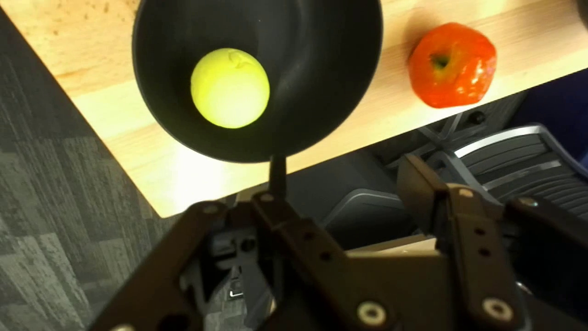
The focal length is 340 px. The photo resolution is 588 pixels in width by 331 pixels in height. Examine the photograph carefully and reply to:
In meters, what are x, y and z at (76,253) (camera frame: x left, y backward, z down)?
(0.859, -1.324, 0.337)

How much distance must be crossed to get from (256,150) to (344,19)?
115mm

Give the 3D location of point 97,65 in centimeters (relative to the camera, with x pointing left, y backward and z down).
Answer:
(14.1, -24.1, -7.3)

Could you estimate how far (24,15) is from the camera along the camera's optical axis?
21.2cm

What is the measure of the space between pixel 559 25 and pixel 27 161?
1.310m

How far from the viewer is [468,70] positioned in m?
0.262

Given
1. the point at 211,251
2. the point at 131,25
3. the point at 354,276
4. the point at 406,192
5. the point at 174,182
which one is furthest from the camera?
the point at 174,182

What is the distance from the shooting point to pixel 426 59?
281 millimetres

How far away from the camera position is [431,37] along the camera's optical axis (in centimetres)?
28.0

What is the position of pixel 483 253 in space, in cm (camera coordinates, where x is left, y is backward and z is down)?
(-4.8, -8.5, 2.2)

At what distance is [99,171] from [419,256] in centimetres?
124.7

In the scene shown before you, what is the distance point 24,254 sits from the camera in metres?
1.265

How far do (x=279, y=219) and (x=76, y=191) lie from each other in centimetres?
128.6

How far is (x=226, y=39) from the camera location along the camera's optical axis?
0.827 ft

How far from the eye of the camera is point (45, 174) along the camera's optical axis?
1.087 metres

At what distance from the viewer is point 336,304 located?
6.8 cm

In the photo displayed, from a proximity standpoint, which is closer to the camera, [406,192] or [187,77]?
[406,192]

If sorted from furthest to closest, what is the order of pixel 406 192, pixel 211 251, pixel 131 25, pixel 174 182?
pixel 174 182, pixel 131 25, pixel 406 192, pixel 211 251

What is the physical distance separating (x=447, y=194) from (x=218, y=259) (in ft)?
0.273

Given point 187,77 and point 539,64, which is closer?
point 187,77

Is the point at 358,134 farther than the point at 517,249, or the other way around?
the point at 358,134

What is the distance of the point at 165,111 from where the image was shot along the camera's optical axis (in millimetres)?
223

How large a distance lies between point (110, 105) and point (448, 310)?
26.9 centimetres
